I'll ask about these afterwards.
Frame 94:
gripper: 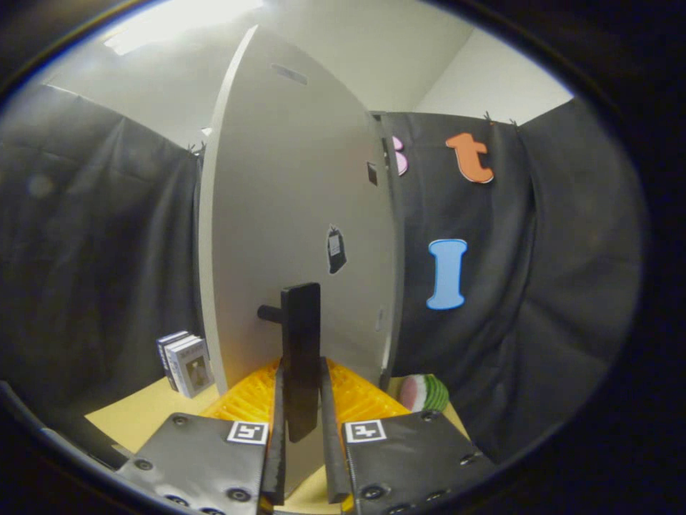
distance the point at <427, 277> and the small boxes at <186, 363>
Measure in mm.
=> The point at <427, 277> and the small boxes at <186, 363> sit about 894 mm from each other.
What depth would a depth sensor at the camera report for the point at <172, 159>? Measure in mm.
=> The point at <172, 159> sits 812 mm from the camera.
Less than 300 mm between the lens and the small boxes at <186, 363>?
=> no
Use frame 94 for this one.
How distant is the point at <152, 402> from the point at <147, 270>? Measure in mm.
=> The vector from the point at <147, 270> to the point at <152, 402> has a length of 595 mm.
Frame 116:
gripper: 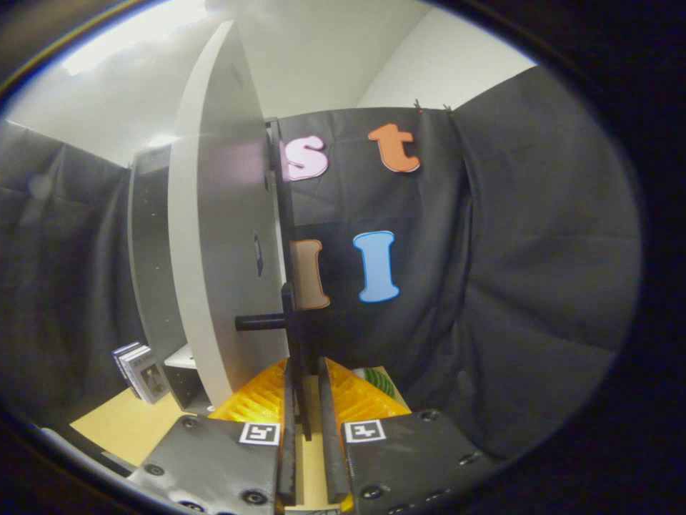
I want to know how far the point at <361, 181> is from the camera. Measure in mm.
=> The depth of the point at <361, 181> is 801 mm.
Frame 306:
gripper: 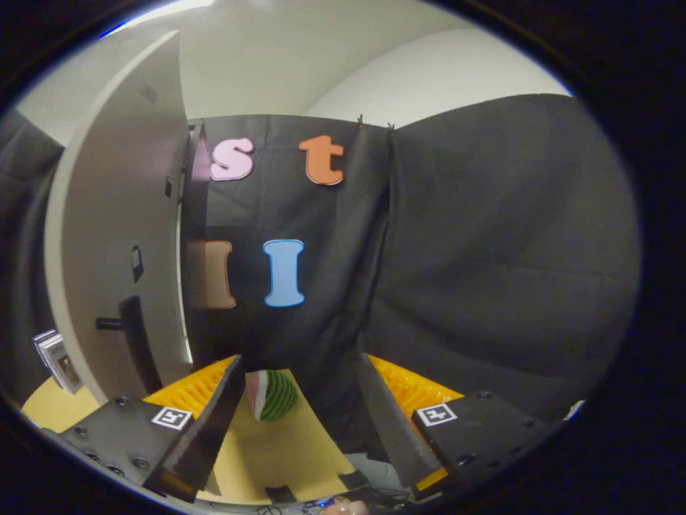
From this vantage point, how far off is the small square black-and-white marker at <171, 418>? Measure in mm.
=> In camera coordinates, the small square black-and-white marker at <171, 418> has a depth of 47 mm.
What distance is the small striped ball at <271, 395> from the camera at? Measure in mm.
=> Seen from the camera, the small striped ball at <271, 395> lies at a depth of 577 mm.
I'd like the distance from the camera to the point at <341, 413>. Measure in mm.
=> The camera sees the point at <341, 413> at a depth of 1059 mm.
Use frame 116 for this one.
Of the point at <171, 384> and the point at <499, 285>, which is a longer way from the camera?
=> Looking at the point at <171, 384> and the point at <499, 285>, the one further back is the point at <499, 285>.
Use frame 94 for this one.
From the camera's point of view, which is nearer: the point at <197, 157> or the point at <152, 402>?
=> Of the point at <197, 157> and the point at <152, 402>, the shallower in depth is the point at <152, 402>.
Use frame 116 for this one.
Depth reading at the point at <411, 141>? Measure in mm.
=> The image puts the point at <411, 141> at a depth of 759 mm.
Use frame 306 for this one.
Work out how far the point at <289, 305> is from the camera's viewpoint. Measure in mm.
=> The image puts the point at <289, 305> at a depth of 863 mm.
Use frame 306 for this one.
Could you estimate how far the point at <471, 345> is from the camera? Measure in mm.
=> The camera sees the point at <471, 345> at a depth of 547 mm.
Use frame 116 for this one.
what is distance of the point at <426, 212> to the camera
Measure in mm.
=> From the lens, the point at <426, 212> is about 799 mm away.
